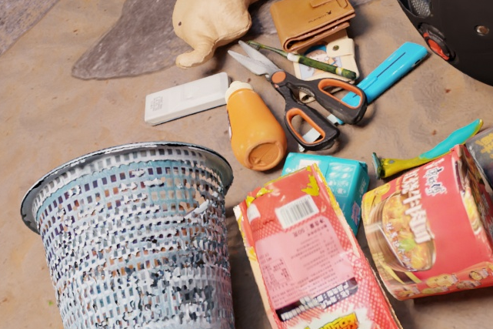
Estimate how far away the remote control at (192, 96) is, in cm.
97.5
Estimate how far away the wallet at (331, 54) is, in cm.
93.5
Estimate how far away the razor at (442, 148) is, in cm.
79.0
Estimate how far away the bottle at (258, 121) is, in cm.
89.1
